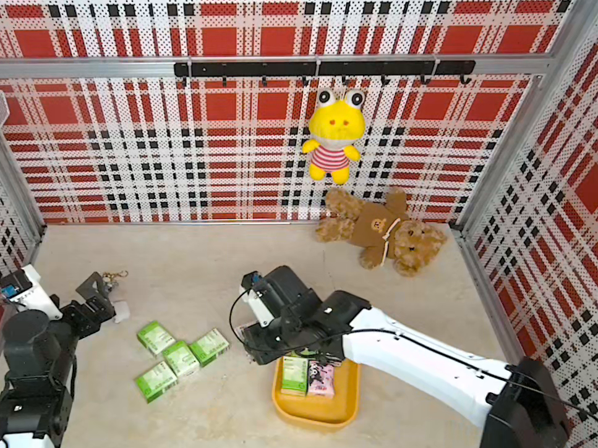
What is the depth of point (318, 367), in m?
0.934
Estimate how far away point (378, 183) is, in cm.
119.5
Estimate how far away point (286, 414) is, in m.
0.845
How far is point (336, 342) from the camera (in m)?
0.578
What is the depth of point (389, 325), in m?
0.560
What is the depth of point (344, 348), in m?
0.583
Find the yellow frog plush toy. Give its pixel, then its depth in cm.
(331, 151), 100.3 cm
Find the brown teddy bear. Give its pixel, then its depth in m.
(384, 233), 1.113 m
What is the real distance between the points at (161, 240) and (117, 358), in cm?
36.0
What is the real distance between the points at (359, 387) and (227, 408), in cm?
26.5
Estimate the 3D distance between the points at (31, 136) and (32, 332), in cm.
68.4
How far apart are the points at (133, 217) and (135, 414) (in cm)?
58.1
